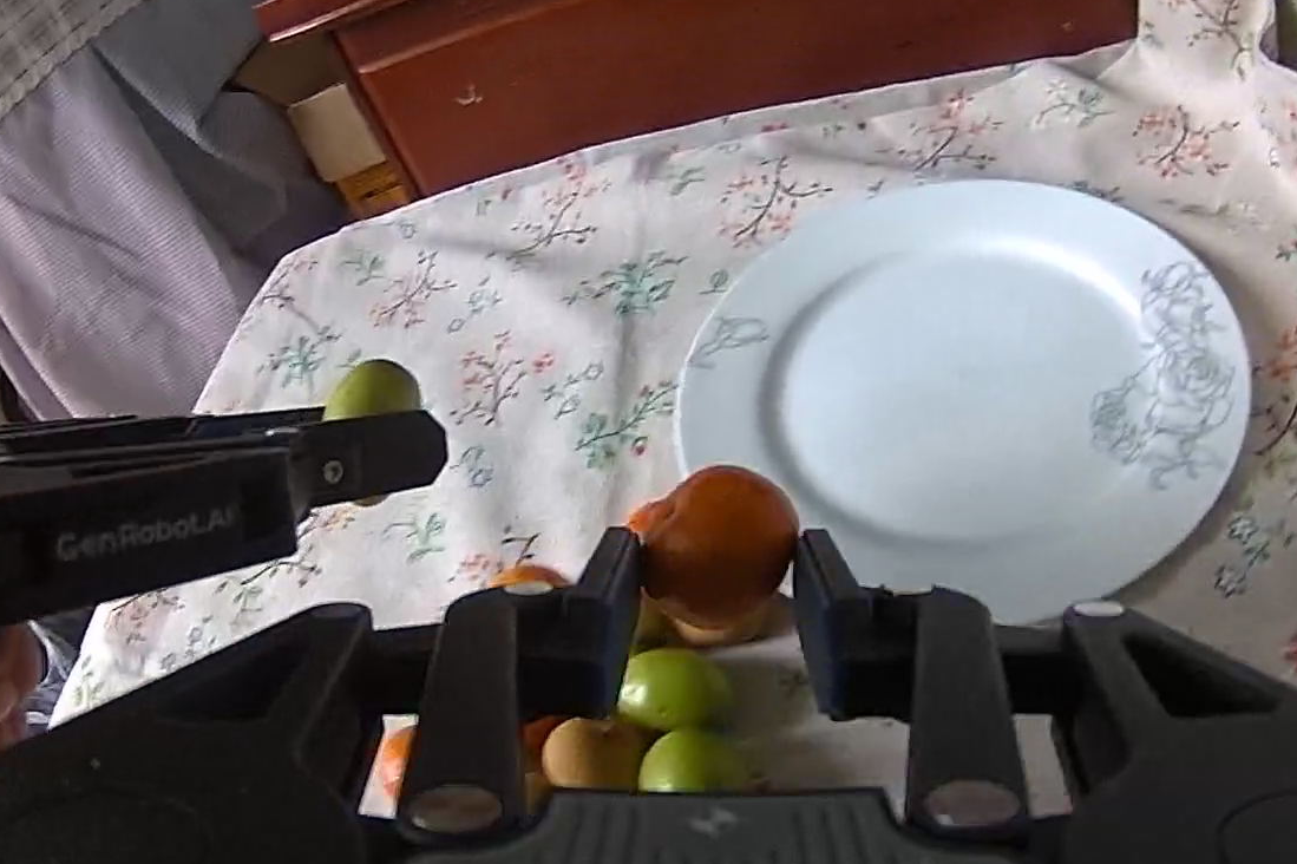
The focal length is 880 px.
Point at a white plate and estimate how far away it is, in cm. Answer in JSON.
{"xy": [995, 387], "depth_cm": 29.7}
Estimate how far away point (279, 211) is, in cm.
63.8
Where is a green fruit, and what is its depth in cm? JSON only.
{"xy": [694, 760], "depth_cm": 21.2}
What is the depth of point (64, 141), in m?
0.52
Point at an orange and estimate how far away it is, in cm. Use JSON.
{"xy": [720, 542], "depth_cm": 13.5}
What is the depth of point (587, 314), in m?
0.39
